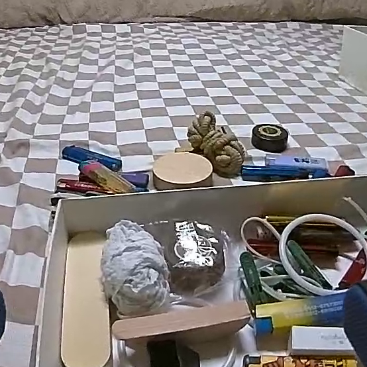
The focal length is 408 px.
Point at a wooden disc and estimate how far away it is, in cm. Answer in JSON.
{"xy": [183, 171], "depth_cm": 45.1}
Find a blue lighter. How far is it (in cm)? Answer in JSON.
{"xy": [91, 156], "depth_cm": 49.0}
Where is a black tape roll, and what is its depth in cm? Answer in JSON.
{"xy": [271, 136], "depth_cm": 51.7}
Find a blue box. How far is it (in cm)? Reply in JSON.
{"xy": [297, 169], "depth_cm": 46.0}
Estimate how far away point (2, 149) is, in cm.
50.6
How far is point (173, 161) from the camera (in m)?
0.47
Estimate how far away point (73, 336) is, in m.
0.26
